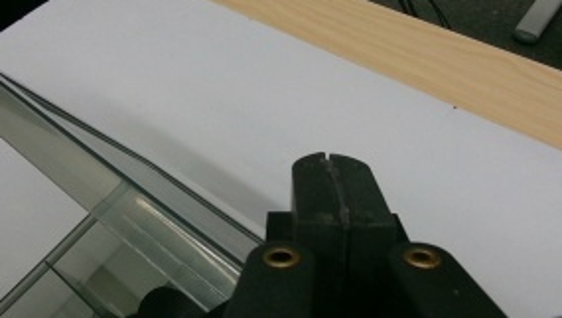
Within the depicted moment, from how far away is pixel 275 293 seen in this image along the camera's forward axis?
6.4 centimetres

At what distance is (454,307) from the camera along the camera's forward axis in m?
0.059

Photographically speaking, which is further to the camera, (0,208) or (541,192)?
(0,208)

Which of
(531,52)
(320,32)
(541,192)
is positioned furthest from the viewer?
(531,52)

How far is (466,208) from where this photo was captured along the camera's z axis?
269 millimetres

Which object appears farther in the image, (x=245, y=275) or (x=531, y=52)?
(x=531, y=52)

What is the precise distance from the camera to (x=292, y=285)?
0.065 m

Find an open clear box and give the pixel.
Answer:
(85, 299)

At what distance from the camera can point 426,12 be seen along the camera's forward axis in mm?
1334

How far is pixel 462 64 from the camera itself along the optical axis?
36.7 cm

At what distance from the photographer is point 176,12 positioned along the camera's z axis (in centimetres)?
41.3

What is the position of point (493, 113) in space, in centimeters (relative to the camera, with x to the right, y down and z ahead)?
(16.9, -3.6, 33.5)

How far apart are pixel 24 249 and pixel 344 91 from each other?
9.93 inches

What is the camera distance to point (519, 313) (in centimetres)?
23.1

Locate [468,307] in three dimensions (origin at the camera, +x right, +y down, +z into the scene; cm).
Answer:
(2.6, 2.1, 5.9)

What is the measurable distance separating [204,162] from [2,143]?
0.166 metres

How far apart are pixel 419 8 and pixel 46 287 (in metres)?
1.357

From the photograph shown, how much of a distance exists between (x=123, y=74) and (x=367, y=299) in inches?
13.52
